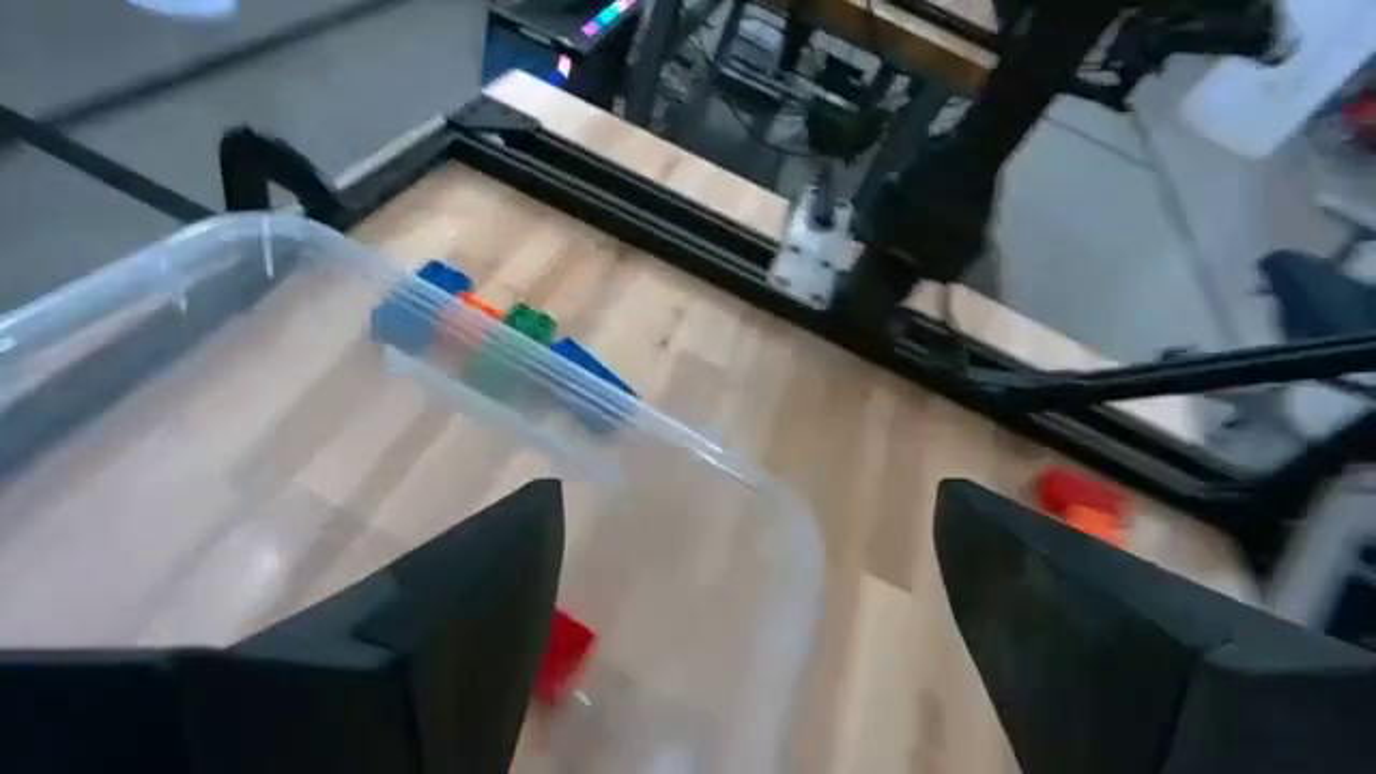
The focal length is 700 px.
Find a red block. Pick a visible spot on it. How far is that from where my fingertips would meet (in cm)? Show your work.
Where the fingertips would meet: at (757, 514), depth ≈ 11.0 cm
Red block: at (570, 635), depth ≈ 31.9 cm
Ahead = object depth - fingertip depth = 31.9 - 11.0 = 20.9 cm
Right of the fingertips ≈ -6.6 cm
Down from the fingertips ≈ 9.2 cm
Straight-line distance = sqrt(ahead^2 + right^2 + down^2) = sqrt(20.9^2 + (-6.6)^2 + 9.2^2) = 23.8 cm
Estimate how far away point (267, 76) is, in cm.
205.7
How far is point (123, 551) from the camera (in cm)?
30.5
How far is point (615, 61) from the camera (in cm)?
179.3
